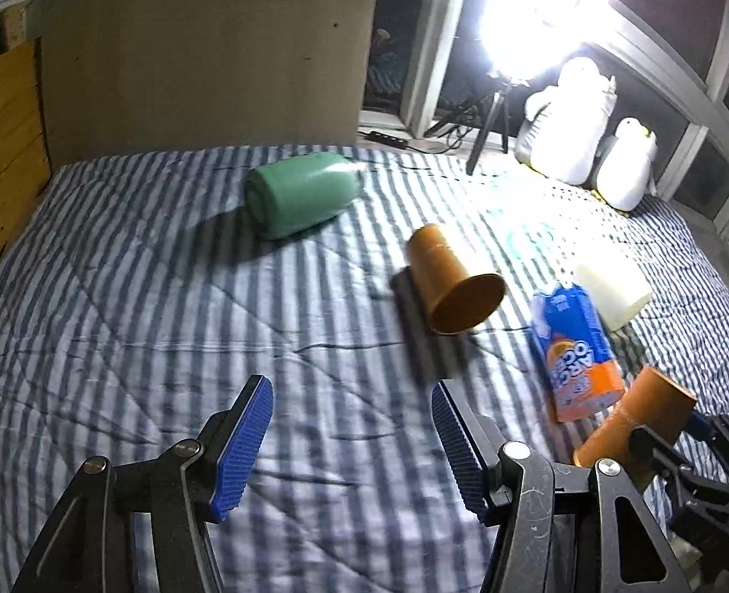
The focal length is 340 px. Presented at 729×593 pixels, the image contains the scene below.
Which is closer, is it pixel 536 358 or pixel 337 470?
pixel 337 470

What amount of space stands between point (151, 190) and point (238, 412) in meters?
0.401

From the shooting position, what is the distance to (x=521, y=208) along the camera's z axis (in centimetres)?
36.5

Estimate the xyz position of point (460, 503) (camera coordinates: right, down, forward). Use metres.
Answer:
(0.070, 0.149, 0.202)

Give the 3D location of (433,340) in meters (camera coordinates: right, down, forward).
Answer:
(0.061, 0.039, 0.290)

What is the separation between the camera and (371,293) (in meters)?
0.313

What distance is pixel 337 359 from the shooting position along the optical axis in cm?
26.5

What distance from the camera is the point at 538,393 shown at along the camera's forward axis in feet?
0.887

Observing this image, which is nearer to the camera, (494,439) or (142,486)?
(142,486)

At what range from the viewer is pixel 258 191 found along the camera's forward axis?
29.9 cm

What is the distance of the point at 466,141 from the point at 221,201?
500mm

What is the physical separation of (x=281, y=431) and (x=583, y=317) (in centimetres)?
26.6

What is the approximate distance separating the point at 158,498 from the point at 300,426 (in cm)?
17.8

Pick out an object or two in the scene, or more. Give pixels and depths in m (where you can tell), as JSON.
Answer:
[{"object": "ring light", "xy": [542, 4]}, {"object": "white cup", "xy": [613, 287], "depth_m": 0.312}, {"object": "striped blanket", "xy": [133, 276], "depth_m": 0.275}, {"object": "cardboard panel", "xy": [210, 36], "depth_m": 0.331}, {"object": "green mug", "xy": [302, 200], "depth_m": 0.311}]

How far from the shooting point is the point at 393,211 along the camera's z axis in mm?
400

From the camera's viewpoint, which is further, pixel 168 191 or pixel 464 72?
pixel 464 72

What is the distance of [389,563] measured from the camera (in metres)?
0.169

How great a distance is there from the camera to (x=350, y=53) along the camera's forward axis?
388 mm
